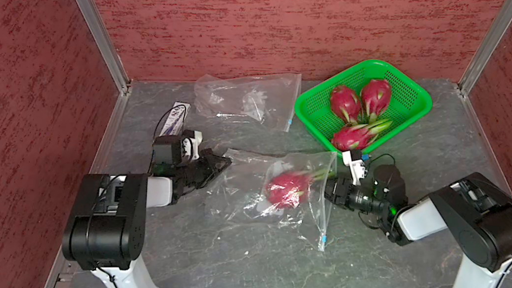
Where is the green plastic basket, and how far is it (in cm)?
(410, 101), 113.0 cm
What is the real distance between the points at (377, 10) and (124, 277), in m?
0.907
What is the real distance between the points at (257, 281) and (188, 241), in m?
0.199
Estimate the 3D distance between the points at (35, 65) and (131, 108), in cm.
36.5
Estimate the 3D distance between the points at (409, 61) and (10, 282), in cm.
121.4
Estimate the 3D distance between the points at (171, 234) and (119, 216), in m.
0.426
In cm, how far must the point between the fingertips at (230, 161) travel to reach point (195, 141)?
10.9
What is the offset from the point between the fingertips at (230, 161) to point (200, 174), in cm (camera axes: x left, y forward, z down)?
5.9, -10.2, 1.9
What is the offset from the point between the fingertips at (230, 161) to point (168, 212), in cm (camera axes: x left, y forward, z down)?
15.8, -3.3, 12.8
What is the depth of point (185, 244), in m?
0.887
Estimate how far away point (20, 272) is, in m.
0.784
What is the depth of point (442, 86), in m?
1.240
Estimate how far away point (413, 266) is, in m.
0.858
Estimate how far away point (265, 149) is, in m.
1.064
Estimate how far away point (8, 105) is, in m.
0.740
